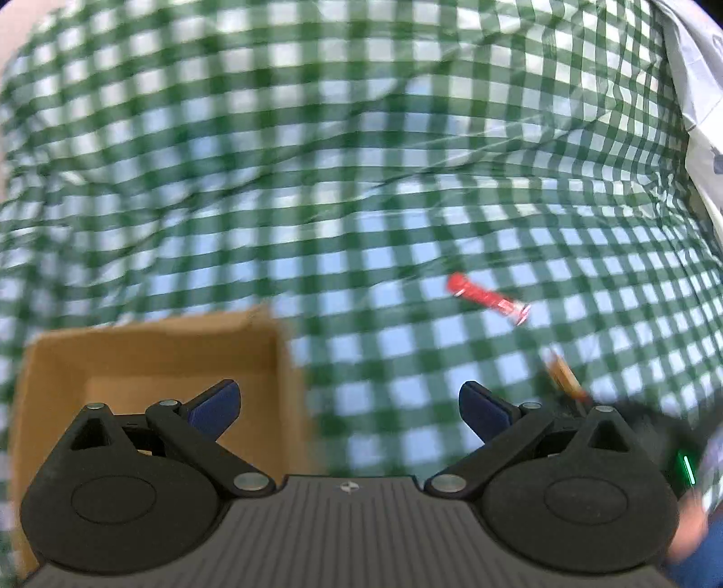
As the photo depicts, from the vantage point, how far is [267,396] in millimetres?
299

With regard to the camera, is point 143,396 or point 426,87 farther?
point 426,87

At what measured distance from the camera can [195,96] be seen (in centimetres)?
33.8

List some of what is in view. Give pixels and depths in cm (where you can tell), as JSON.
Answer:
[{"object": "cardboard box", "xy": [279, 362]}, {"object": "green-and-white checked cloth", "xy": [316, 180], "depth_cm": 44.5}]

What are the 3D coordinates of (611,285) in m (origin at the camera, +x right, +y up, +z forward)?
(0.370, 0.023, 0.373)

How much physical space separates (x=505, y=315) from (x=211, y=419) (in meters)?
0.344

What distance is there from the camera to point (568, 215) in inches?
17.47

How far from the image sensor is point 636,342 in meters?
0.325

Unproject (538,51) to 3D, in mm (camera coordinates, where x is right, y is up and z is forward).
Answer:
(269, 361, 325)

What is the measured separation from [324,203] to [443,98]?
22.1cm

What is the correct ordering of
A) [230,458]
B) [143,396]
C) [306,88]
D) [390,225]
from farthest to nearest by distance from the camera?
[390,225] → [306,88] → [143,396] → [230,458]

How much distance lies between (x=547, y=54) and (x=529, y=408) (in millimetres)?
515

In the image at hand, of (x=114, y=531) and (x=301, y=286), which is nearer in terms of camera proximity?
(x=114, y=531)

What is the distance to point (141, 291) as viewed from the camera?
0.405m

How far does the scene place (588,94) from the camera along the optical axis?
0.362 meters

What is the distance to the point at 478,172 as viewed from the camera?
44.4 cm

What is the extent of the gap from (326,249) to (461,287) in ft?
0.572

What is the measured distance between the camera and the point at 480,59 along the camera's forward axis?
1.113 feet
